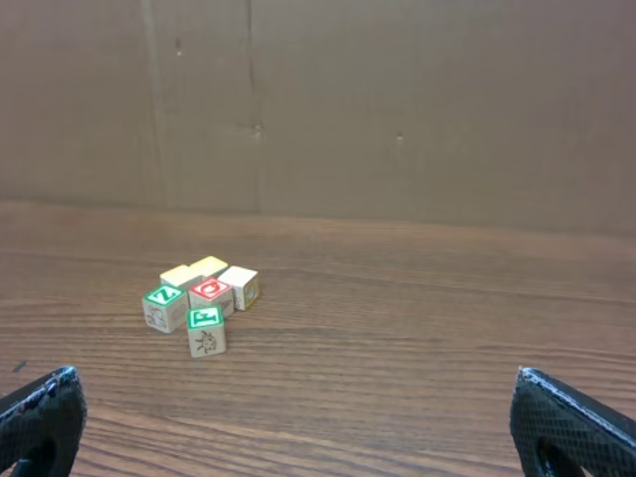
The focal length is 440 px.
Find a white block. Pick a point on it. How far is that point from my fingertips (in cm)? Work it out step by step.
Where the fingertips would meet: at (294, 392), depth ≈ 9.5 cm
White block: at (242, 278), depth ≈ 43.5 cm
Ahead = object depth − fingertip depth = 43.5 − 9.5 = 34.0 cm
Right of the fingertips ≈ -5.2 cm
Down from the fingertips ≈ 1.3 cm
Distance = √(ahead² + right² + down²) = √(34.0² + (-5.2)² + 1.3²) = 34.4 cm
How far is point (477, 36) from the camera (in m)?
0.501
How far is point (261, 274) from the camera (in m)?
0.498
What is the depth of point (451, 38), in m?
0.508
